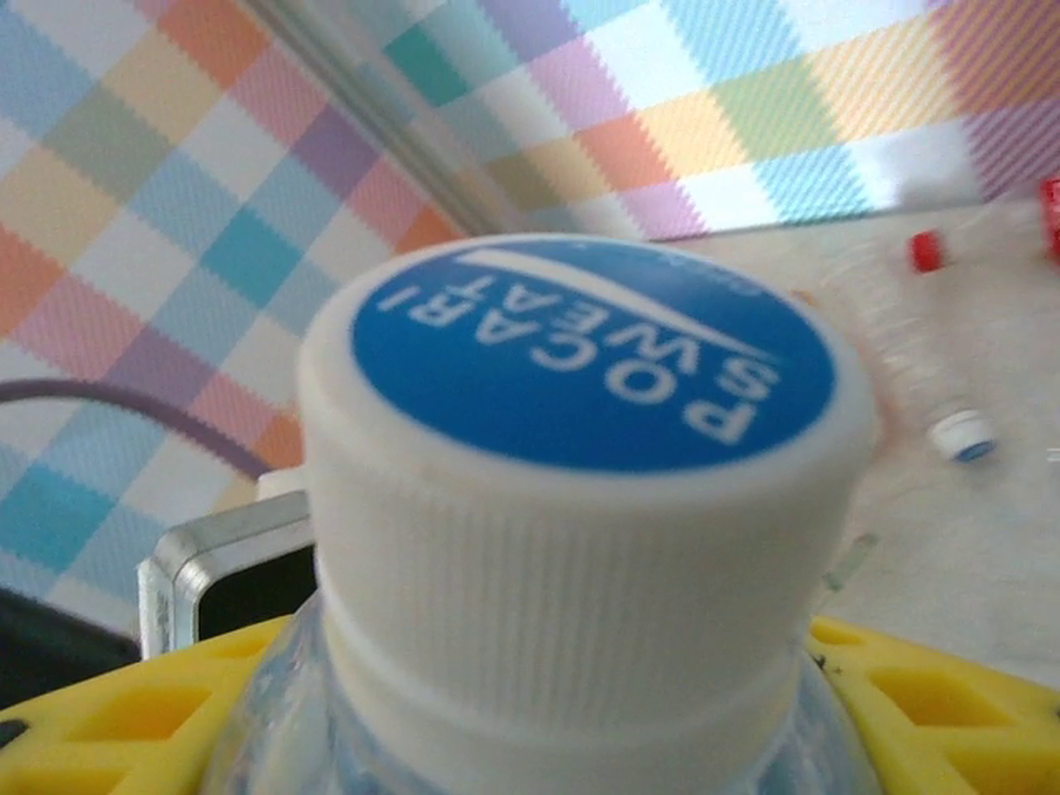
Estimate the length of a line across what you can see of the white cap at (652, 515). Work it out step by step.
Real size ≈ 4.4 cm
Opposite edges: (312, 515), (842, 515)
Size in the image = 842 - 312 = 530 px
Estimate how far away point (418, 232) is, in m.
0.897
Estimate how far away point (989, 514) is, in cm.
38.7
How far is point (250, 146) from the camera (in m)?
0.748
